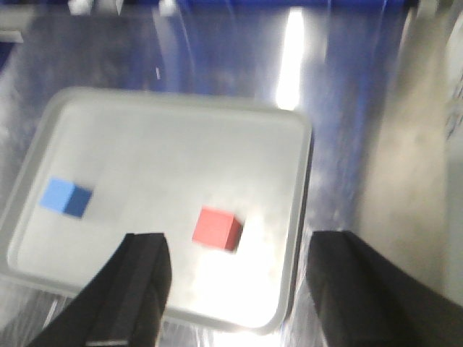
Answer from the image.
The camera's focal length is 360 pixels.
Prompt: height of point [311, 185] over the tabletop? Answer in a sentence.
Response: Point [311, 185] is 0.0 inches above the tabletop.

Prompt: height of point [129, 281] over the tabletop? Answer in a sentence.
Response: Measured up from the tabletop, point [129, 281] is at 11.1 inches.

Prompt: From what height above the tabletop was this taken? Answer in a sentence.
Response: The camera is 14.6 inches above the tabletop.

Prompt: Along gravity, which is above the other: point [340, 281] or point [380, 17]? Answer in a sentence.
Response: The one that's higher is point [340, 281].

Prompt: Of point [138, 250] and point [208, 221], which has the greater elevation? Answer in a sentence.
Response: The one that's higher is point [138, 250].

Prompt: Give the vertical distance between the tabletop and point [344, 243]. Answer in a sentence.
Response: Relative to the tabletop, the height of point [344, 243] is 10.2 inches.

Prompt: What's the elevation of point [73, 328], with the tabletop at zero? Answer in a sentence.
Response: Measured up from the tabletop, point [73, 328] is at 11.8 inches.

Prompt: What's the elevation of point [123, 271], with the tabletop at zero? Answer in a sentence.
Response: Relative to the tabletop, the height of point [123, 271] is 11.0 inches.

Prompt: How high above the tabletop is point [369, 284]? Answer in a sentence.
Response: Point [369, 284] is 10.7 inches above the tabletop.

